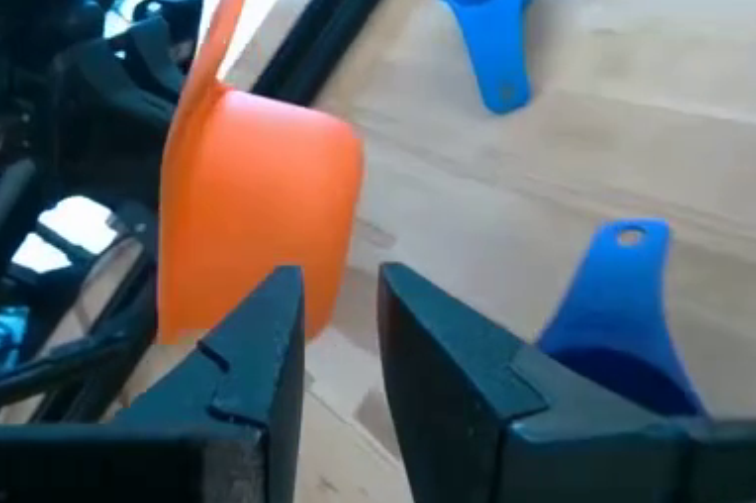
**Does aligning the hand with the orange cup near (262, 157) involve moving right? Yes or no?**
no

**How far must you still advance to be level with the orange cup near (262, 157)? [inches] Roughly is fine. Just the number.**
3

